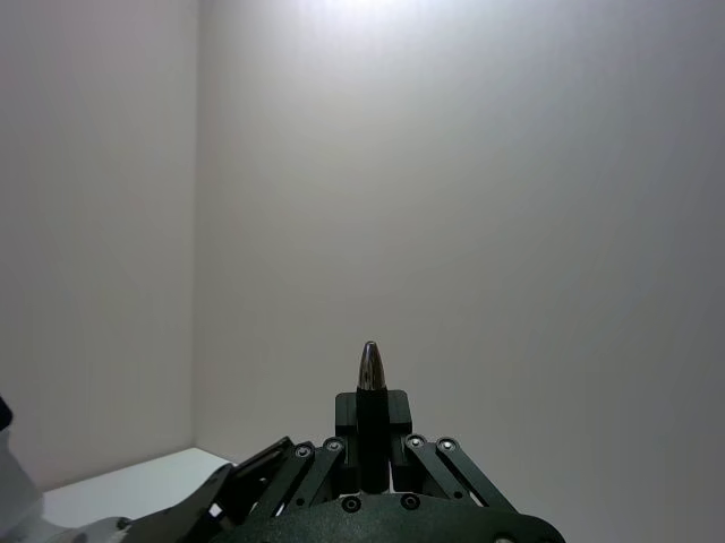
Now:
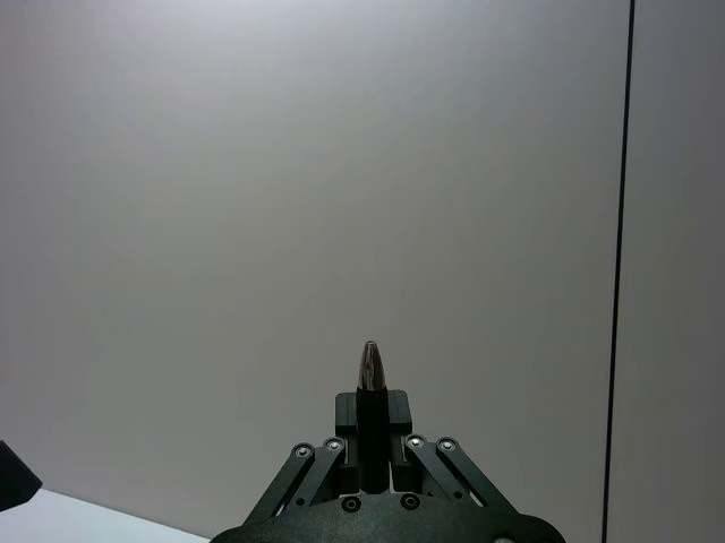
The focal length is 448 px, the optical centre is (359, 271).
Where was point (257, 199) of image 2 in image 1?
[410, 233]
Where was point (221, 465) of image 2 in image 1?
hidden
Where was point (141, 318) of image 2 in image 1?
[323, 340]
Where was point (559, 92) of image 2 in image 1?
[706, 96]
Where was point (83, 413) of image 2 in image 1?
[286, 418]
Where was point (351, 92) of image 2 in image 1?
[486, 129]
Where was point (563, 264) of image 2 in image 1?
out of view
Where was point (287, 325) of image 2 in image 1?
[446, 342]
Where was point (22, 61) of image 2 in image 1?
[219, 144]
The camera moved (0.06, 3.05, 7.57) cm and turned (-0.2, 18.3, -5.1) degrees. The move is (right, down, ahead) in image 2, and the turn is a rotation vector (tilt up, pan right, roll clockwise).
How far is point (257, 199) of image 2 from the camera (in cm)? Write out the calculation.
Same point in image 1: (410, 233)
Lens distortion: small
Corrected for the turn = (410, 233) rotated by (0.2, -18.3, 5.1) degrees = (269, 229)
Shift in y = 229 - 199 = 30 px
Pixels from centre = 229 - 271 = -42 px
Depth = (focal length * move down - pixels from centre * move ahead) / shift = (448 * 3.05 - (-42) * 7.57) / 30 = (1366.4 - (-317.94)) / 30 = 1684.34 / 30 = 56.1 cm
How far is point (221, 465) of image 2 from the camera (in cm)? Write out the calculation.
Same point in image 1: hidden, so can't triangulate
Estimated depth ≈ 55.9 cm
